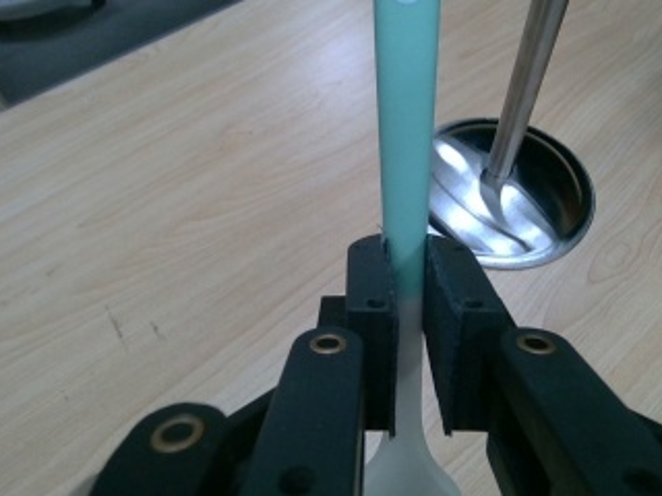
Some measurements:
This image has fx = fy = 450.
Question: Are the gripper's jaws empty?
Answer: No, they're holding something.

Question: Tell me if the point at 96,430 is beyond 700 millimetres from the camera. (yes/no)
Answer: No

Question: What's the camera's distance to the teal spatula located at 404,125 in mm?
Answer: 82 millimetres

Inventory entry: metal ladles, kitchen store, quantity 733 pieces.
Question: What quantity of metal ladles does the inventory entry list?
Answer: The entry lists 733 pieces.

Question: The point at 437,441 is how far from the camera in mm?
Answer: 248 millimetres

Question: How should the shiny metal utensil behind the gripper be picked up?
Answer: Grasp it by its long handle and lift it steadily.

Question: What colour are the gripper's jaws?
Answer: Black

